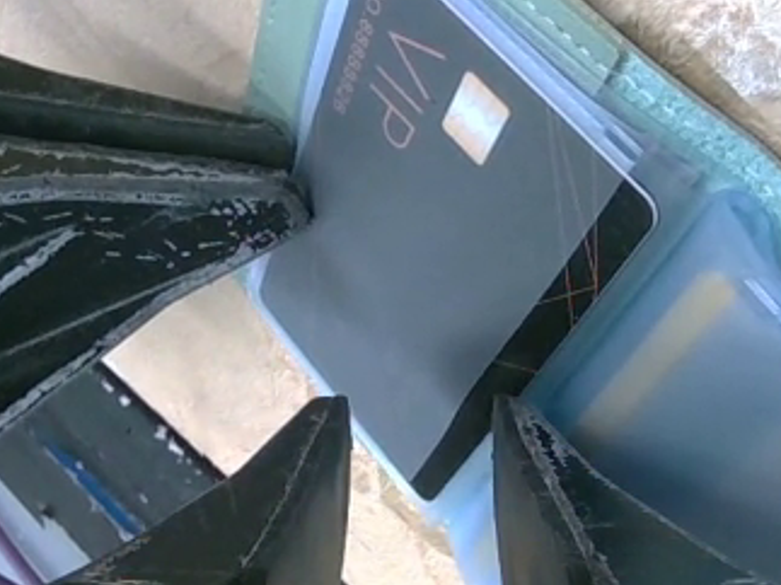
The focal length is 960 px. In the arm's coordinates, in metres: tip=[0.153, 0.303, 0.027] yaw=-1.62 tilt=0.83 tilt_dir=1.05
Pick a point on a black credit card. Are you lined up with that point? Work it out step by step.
Black credit card: at (472, 228)
Where the gripper would land if it went straight down: (454, 395)
Error right in the image ≈ 0.004 m
Error up in the image ≈ 0.031 m
Image right, in the arm's axes = (cos(yaw), sin(yaw)) = (cos(-1.62), sin(-1.62)) = (-0.049, -0.999)
Image up, in the arm's axes = (-sin(yaw), cos(yaw)) = (0.999, -0.049)
Move = error right × image right + error up × image up = 0.004 × (-0.049, -0.999) + 0.031 × (0.999, -0.049) = (0.031, -0.006) m
New position = tip + move = (0.153, 0.303) + (0.031, -0.006) = (0.184, 0.297) m
Length of the move = √(0.031² + (-0.006)²) = 0.032 m
Lined up (within 0.02 m)? 0.032 ≥ 0.02, so no
